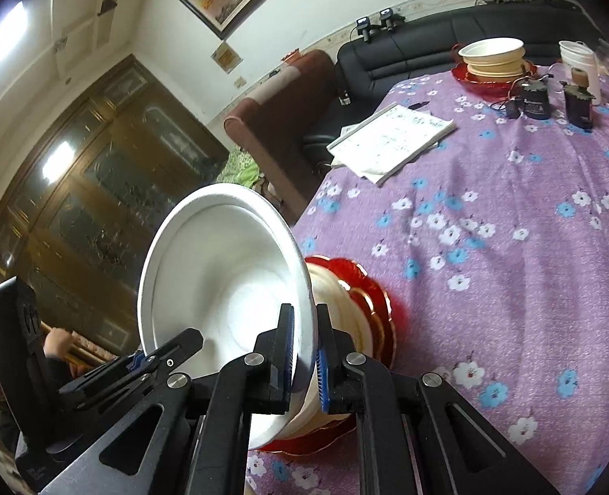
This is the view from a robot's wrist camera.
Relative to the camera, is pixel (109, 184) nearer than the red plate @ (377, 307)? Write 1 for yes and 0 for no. 0
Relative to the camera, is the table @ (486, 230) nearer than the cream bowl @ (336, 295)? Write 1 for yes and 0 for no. 0
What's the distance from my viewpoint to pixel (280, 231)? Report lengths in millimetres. 98 millimetres.
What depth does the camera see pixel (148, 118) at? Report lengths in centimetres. 220.6 centimetres.
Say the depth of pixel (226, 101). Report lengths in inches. 89.8 inches.
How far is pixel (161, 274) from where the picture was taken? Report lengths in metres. 0.157 metres.
